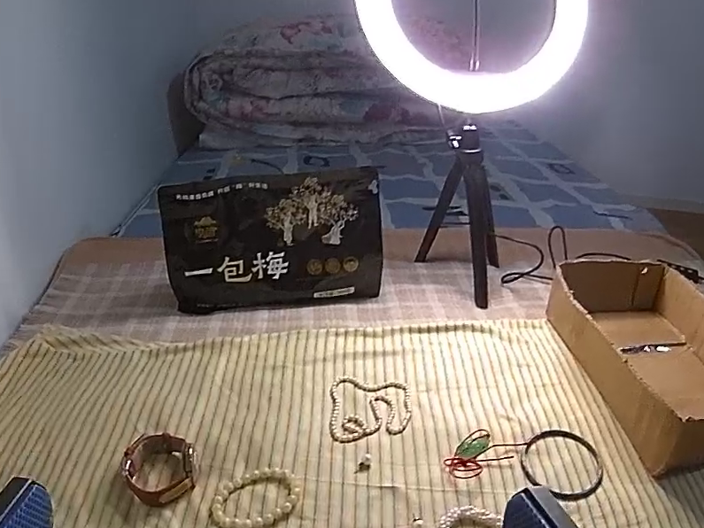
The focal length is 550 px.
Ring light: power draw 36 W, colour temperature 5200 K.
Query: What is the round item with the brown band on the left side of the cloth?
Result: It is a wristwatch.
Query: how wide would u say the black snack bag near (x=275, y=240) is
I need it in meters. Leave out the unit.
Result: 0.144
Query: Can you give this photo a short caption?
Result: Jewelry and a watch are laid out on a striped cloth under a glowing ring light.
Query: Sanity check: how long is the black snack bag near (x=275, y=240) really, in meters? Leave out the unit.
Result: 0.238
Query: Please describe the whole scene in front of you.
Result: A yellowish striped cloth holds a watch, strings of pearl-like beads, a dark bangle and a green ornament on red cord, with an open cardboard box to the right. Behind them stand a black packaged bag and a lit ring light on a small black tripod. Further back is a bed with a blue patterned sheet and a folded floral quilt.
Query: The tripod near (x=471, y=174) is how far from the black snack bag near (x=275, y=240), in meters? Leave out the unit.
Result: 0.237
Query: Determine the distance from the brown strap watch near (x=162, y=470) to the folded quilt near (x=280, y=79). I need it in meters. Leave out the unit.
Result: 1.099
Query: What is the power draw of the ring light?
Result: 36 W
